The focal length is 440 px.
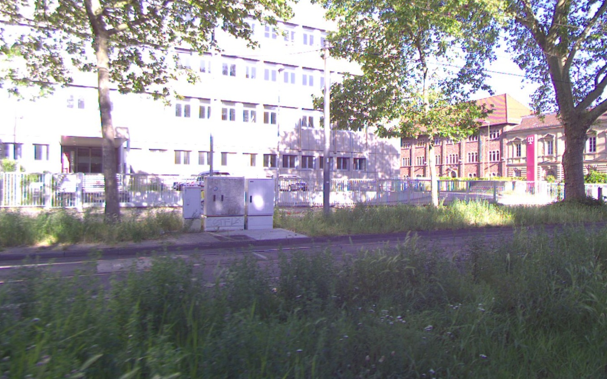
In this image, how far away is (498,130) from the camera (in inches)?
2768

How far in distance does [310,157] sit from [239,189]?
39.0m

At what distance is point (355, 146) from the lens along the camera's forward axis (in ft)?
178

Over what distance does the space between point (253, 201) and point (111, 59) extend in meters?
6.69

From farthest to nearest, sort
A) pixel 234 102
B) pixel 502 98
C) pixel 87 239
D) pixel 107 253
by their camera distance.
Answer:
1. pixel 502 98
2. pixel 234 102
3. pixel 87 239
4. pixel 107 253

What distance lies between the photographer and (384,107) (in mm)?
18463

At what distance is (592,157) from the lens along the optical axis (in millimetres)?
56463

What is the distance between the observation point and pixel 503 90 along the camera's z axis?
249 ft

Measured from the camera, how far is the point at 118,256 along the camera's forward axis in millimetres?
9330

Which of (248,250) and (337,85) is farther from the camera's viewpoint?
(337,85)

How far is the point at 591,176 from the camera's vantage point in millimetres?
44987

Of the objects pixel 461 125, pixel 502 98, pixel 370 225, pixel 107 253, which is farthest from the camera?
pixel 502 98

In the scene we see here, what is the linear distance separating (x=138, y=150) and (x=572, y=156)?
3725cm

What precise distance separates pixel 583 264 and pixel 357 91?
14481 mm

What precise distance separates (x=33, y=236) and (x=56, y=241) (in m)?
0.87

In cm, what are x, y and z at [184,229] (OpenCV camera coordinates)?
(-320, 104, 1224)

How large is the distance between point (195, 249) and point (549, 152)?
64.9 m

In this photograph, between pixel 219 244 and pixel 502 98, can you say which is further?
pixel 502 98

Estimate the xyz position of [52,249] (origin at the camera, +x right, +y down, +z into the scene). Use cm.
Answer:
(-509, 118, 941)

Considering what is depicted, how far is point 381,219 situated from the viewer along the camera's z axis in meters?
13.7

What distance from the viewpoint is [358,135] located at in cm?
5453

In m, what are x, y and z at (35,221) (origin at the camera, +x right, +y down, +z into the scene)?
(-6.10, 0.70, 10.57)

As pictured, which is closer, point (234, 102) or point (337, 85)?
point (337, 85)
